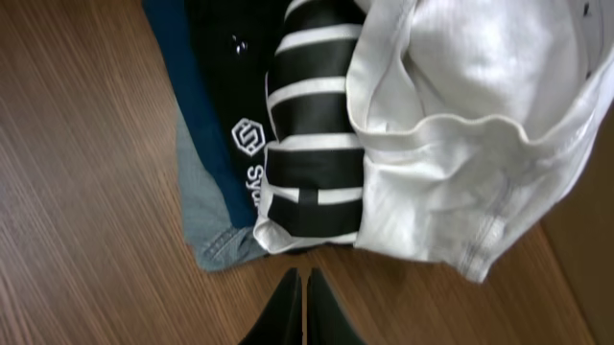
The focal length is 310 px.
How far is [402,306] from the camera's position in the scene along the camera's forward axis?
0.32 m

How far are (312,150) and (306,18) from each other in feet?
0.24

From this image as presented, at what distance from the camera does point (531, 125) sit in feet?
0.40

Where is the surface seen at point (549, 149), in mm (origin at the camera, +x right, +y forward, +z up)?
(96, 123, 9)

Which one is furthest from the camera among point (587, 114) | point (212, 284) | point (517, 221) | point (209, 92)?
point (212, 284)

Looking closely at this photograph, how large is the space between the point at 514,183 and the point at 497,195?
0.01 meters

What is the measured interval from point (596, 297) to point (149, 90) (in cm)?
53.4

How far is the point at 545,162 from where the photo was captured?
12.8 cm

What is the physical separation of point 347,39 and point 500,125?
3.34 inches

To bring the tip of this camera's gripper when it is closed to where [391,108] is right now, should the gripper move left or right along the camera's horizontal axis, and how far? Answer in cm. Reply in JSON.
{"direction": "right", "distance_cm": 4.3}

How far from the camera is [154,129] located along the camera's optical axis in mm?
279

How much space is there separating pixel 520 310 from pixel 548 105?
337mm

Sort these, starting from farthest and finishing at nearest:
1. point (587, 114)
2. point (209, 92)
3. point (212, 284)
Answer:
point (212, 284) > point (209, 92) > point (587, 114)

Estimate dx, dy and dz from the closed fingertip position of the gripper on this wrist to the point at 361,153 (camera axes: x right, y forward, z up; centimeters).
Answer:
(2.9, 6.9, 4.4)

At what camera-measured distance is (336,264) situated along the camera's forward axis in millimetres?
307

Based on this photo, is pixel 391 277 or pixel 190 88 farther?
pixel 391 277

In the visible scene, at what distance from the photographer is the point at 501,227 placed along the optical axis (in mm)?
157

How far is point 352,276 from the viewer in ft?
1.02

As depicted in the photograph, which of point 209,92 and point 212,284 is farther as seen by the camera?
point 212,284

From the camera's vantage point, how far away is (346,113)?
162 mm

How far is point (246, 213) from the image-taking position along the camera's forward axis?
24.3 centimetres

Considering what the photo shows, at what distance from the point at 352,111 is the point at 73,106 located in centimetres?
24.9

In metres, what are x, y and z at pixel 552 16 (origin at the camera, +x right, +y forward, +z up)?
(0.091, 0.115, 0.058)

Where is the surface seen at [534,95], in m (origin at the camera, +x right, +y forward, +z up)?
(0.090, 0.122, 0.031)

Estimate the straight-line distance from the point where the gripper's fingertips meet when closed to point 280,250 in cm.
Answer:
9.4

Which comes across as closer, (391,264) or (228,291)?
(228,291)

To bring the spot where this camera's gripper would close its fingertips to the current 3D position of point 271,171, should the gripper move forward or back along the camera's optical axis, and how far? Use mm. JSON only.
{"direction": "forward", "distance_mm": 79}
